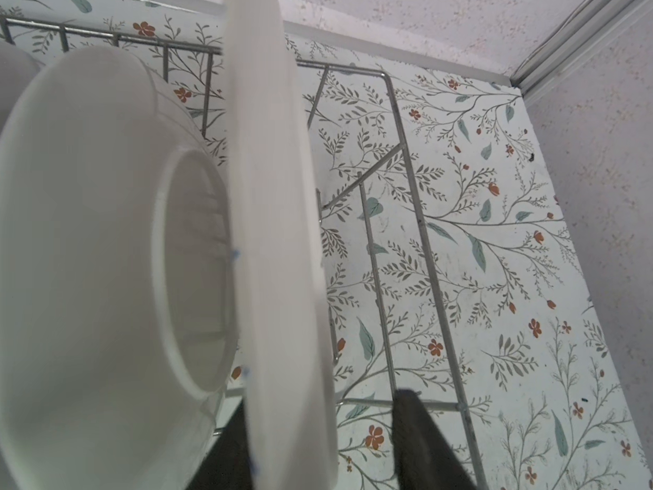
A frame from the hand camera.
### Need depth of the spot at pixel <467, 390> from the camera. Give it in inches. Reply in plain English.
The spot at pixel <467, 390> is at a depth of 12.9 in.

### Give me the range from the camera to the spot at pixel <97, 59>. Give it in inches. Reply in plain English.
The distance from the camera to the spot at pixel <97, 59> is 4.9 in.

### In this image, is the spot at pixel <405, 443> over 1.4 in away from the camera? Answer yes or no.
yes

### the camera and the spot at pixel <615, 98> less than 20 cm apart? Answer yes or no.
no

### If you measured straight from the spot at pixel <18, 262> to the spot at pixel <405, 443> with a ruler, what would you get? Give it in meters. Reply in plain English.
distance from the spot at pixel <18, 262> to the spot at pixel <405, 443> is roughly 0.101 m

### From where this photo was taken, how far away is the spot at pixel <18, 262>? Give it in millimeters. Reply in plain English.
The camera sees the spot at pixel <18, 262> at a depth of 90 mm.

